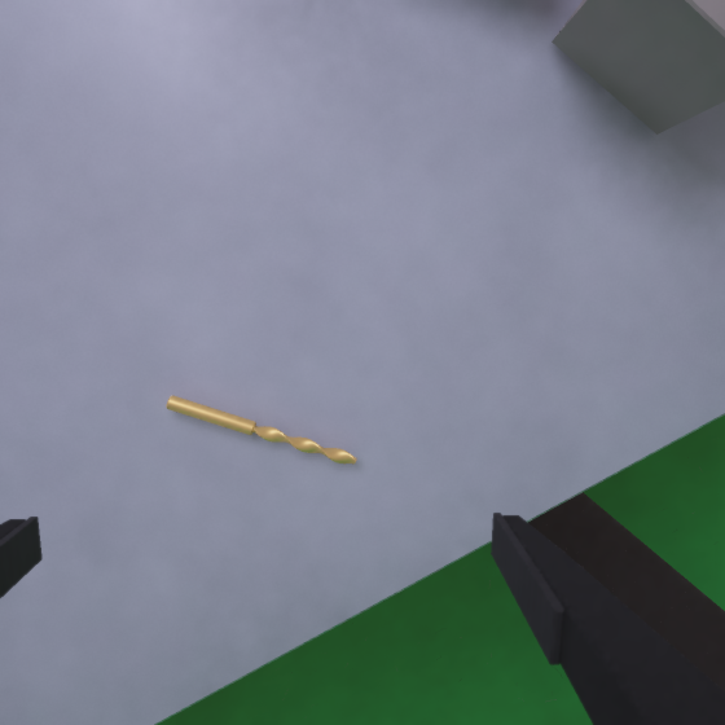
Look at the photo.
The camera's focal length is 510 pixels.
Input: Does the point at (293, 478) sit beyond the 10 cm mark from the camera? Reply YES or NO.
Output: YES
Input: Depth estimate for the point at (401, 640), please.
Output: 58.6 cm
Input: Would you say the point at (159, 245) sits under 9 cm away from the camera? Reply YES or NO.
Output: NO
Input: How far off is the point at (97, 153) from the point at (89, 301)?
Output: 5.8 cm
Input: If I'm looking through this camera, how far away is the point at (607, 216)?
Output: 21.1 cm
